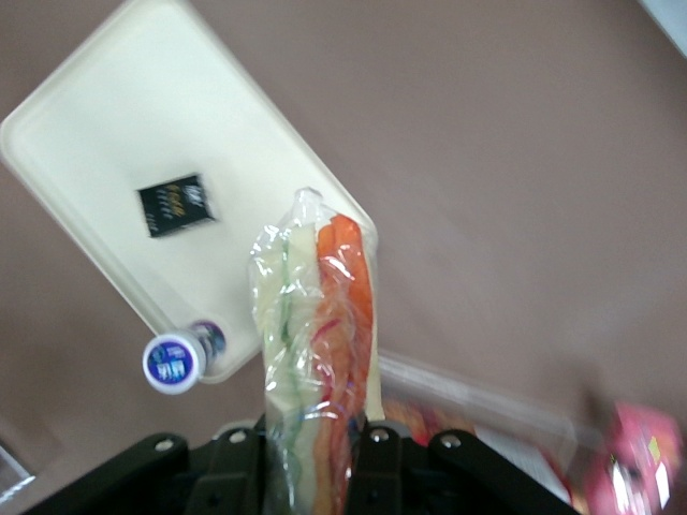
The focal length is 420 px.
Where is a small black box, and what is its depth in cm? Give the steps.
Pixel: (177, 205)
Edge pixels: (144, 215), (206, 197)
Apparent size = sqrt((206 - 144)**2 + (215 - 197)**2) = 65 px
Actual size ~ 6.9 cm
Depth = focal length * actual size / apparent size = 420 * 6.9 / 65 = 44.6 cm
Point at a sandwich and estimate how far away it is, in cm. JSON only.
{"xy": [317, 334], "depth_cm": 13.7}
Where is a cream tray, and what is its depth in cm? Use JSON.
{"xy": [119, 119], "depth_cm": 46.5}
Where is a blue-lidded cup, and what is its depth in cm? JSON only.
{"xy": [173, 364], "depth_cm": 38.8}
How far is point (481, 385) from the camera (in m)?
0.462
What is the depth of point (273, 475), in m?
0.119
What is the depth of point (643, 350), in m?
0.456
